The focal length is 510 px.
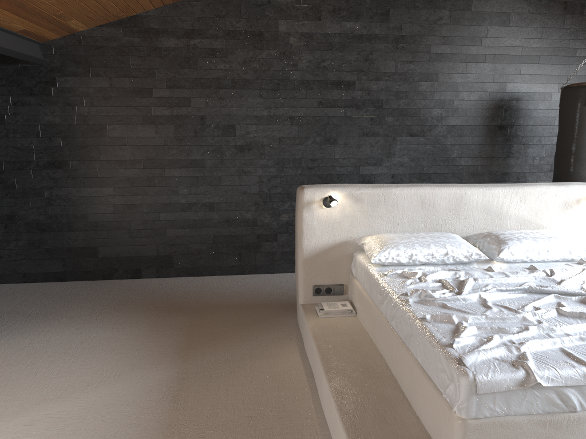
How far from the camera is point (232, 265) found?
17.4 feet

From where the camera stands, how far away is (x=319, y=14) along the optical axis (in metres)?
4.94

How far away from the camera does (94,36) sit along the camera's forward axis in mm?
4710

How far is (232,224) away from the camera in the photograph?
5228 millimetres

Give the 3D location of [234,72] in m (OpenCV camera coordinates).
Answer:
(-0.57, -1.42, 4.94)

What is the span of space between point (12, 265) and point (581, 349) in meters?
4.89

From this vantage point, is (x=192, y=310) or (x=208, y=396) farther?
(x=192, y=310)

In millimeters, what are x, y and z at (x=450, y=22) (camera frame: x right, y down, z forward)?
(1594, -1989, 5132)

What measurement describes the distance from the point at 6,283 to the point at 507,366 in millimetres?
4744

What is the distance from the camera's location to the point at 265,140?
16.8ft

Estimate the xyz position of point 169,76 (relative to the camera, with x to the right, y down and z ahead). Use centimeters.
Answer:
(-119, -136, 486)

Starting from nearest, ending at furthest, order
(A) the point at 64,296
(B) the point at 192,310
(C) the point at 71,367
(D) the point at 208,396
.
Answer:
1. (D) the point at 208,396
2. (C) the point at 71,367
3. (B) the point at 192,310
4. (A) the point at 64,296

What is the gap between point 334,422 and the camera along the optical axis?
2.56 metres

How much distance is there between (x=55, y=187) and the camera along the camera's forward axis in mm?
4917

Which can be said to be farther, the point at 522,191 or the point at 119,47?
the point at 119,47

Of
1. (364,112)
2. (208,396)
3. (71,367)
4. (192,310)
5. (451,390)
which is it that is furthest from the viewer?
(364,112)

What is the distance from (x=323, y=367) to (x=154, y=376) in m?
1.11

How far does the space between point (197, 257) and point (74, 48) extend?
230 cm

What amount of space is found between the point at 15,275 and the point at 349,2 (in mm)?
4258

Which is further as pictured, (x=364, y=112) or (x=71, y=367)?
(x=364, y=112)

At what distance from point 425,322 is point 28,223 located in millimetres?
4067

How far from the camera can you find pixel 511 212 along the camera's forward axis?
4006mm

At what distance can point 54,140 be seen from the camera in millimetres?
4834
